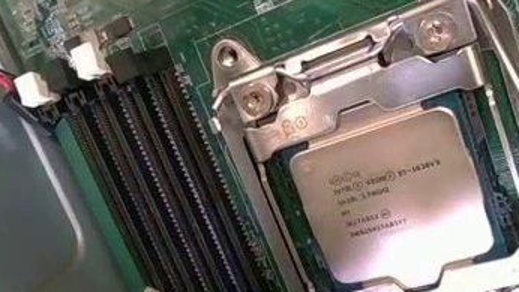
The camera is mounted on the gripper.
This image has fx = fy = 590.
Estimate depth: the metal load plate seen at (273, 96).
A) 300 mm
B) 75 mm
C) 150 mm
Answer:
C)
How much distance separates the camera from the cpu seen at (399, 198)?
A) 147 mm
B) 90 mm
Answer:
A)
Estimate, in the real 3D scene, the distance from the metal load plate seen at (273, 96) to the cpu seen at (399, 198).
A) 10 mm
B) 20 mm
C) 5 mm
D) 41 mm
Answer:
D)
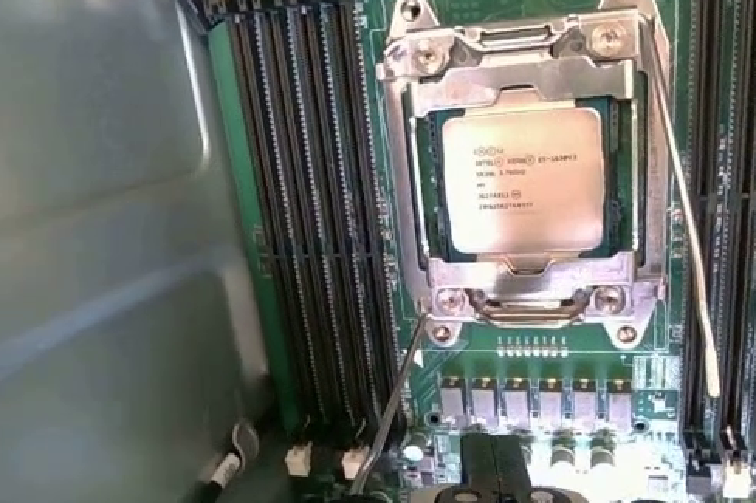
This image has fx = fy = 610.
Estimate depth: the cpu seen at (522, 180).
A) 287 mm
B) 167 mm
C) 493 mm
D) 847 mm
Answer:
B)
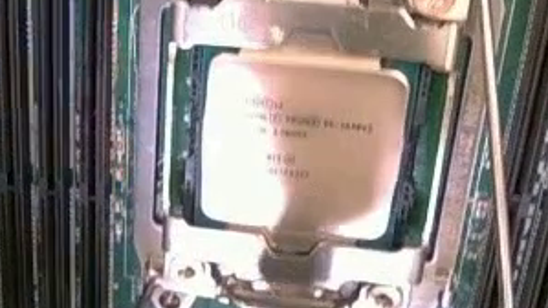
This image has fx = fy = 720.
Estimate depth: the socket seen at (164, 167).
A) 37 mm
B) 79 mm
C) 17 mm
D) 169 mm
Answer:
D)
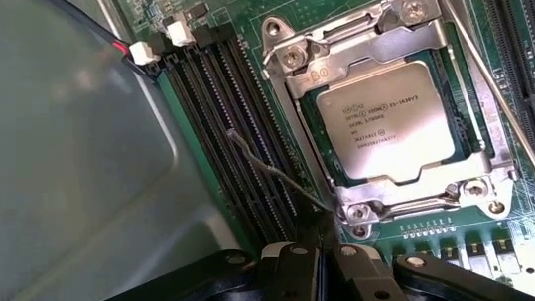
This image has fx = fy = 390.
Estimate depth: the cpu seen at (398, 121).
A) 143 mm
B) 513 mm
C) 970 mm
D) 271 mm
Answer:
A)
